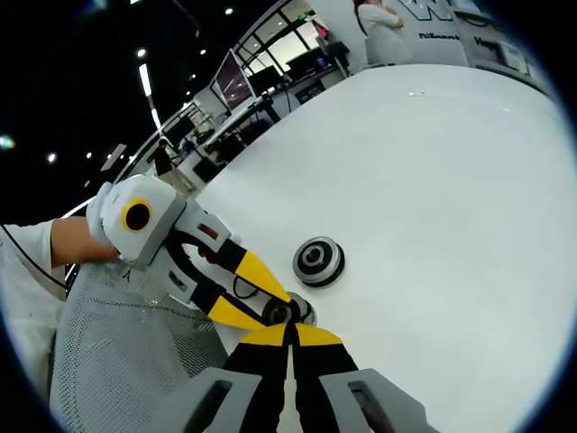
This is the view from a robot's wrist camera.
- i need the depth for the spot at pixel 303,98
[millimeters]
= 1703
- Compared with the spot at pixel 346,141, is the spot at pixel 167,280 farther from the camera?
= no
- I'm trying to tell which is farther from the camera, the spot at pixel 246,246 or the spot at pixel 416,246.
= spot at pixel 246,246
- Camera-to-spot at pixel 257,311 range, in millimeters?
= 169
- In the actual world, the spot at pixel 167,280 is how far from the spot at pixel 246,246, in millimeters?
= 115
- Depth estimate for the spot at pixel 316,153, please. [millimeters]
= 297
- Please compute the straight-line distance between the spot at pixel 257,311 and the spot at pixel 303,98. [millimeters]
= 2150
